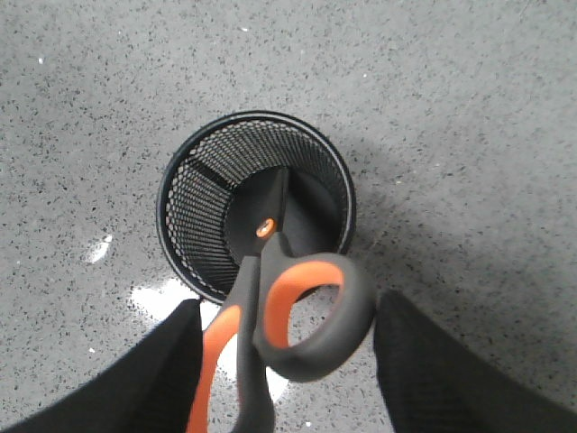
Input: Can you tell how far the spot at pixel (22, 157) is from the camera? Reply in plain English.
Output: From the lens, the spot at pixel (22, 157) is about 0.312 metres away.
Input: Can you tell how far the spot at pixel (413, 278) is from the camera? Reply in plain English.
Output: From the lens, the spot at pixel (413, 278) is about 0.273 metres away.
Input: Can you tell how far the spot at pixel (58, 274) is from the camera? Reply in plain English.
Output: From the lens, the spot at pixel (58, 274) is about 0.296 metres away.
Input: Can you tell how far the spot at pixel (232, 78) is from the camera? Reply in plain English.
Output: From the lens, the spot at pixel (232, 78) is about 0.306 metres away.
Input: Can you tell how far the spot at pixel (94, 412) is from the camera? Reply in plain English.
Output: From the lens, the spot at pixel (94, 412) is about 0.067 metres away.
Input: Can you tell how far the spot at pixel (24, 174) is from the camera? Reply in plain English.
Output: From the lens, the spot at pixel (24, 174) is about 0.310 metres away.
